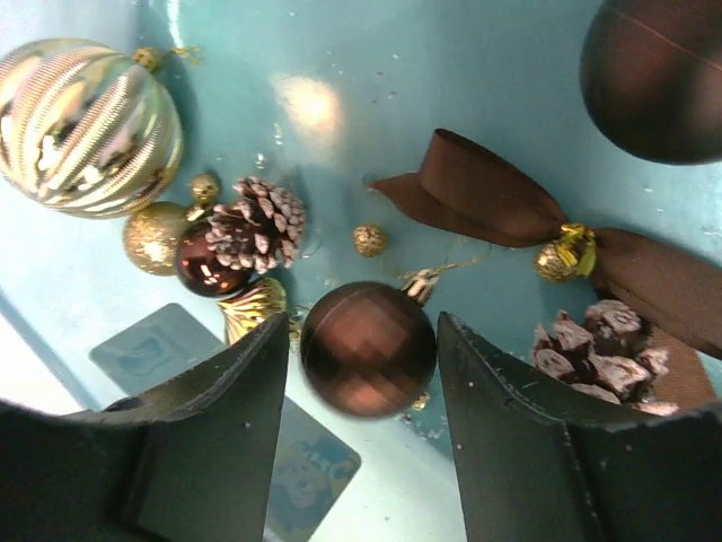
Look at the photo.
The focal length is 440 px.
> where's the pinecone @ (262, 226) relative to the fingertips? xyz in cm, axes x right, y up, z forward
(-4.0, 3.6, 2.6)
